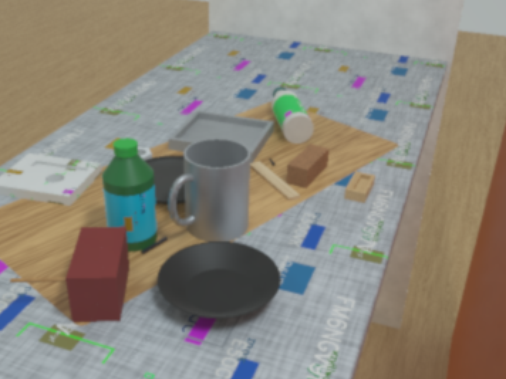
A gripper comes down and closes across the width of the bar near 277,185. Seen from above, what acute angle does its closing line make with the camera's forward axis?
61°.
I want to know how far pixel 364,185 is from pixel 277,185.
134 mm.
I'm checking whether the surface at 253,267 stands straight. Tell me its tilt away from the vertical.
55°.
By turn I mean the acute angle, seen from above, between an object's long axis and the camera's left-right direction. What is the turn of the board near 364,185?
68°.
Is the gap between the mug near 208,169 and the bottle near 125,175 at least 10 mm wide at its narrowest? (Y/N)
Y.
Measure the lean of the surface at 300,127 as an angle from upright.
0°.
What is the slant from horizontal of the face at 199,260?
35°.
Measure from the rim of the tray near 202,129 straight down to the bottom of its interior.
13 mm.
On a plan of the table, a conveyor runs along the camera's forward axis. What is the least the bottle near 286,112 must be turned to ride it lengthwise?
10°.
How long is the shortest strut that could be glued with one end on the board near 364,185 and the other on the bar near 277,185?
68 mm.
